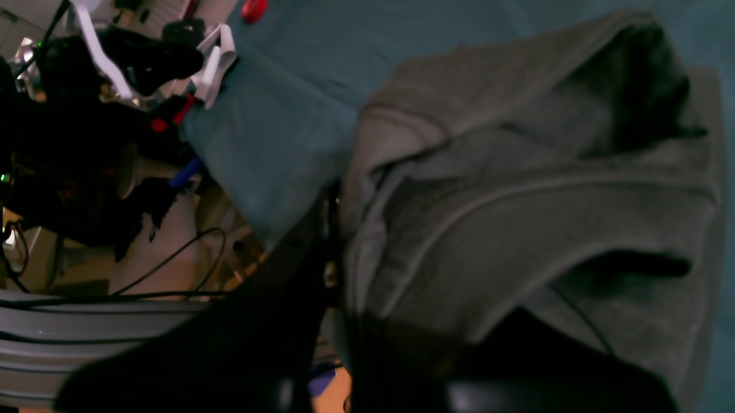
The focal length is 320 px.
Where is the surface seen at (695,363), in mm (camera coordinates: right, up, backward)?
(141, -67, -133)

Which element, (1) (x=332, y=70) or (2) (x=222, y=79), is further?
(2) (x=222, y=79)

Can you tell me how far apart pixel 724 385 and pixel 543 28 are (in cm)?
22.1

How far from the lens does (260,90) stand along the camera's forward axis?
0.41 meters

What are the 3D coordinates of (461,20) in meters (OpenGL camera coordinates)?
(0.077, 0.154, -0.258)

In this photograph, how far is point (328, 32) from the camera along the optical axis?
0.36 meters

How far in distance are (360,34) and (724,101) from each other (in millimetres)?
283

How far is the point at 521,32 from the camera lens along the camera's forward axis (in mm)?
226

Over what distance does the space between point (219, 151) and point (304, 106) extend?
156 millimetres

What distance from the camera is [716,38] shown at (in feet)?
0.53

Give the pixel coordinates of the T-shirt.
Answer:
(517, 189)

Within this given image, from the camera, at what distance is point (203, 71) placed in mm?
464

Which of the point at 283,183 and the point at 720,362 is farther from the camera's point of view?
the point at 283,183

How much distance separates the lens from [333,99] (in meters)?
0.32

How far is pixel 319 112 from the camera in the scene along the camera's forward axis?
0.33 metres

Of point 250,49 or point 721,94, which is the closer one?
point 721,94

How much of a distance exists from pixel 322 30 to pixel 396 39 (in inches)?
4.67

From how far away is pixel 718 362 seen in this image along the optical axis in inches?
5.18
